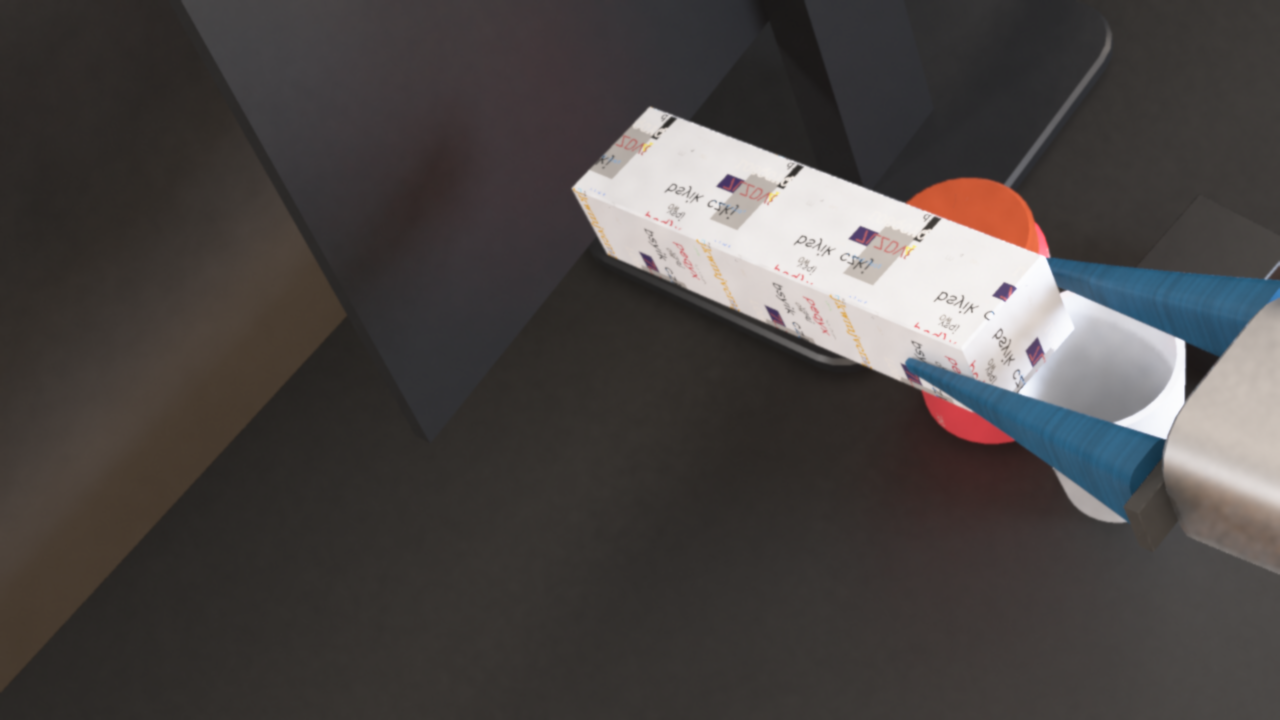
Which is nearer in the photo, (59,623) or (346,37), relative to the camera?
(346,37)

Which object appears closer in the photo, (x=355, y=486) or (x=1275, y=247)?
(x=1275, y=247)

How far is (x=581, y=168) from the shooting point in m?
1.25

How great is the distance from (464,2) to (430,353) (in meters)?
0.15

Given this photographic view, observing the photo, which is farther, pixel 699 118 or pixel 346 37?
pixel 699 118

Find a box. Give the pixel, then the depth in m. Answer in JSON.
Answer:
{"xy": [823, 256], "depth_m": 1.039}

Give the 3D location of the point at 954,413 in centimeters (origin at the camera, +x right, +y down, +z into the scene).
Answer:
(13.1, 2.2, 129.3)

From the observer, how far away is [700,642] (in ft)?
4.23

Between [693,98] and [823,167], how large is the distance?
0.387 ft

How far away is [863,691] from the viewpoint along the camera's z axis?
4.128ft

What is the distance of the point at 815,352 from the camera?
1.35 metres

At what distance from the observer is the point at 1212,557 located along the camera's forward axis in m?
1.25

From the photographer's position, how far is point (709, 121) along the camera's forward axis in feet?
4.71

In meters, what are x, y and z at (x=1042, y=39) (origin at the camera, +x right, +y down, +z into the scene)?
(0.183, -0.146, 1.413)

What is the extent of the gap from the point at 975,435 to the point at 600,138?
8.04 inches

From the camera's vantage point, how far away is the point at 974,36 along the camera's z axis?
1.42m

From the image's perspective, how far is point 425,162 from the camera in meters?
1.16

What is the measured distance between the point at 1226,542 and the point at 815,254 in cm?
18.5
